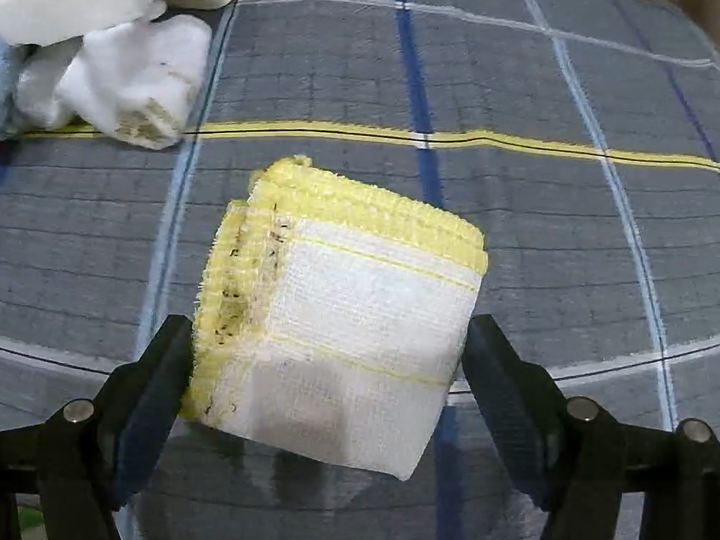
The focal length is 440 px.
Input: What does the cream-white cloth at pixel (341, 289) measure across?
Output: About 6.6 centimeters, judging by the image.
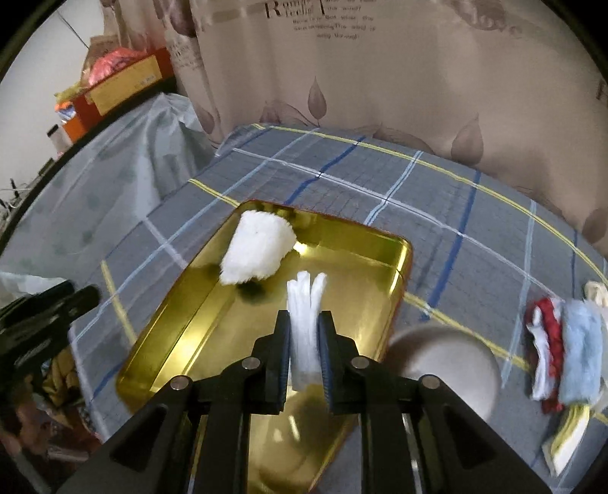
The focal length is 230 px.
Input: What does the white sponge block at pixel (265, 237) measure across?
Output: About 5.0 centimeters, judging by the image.
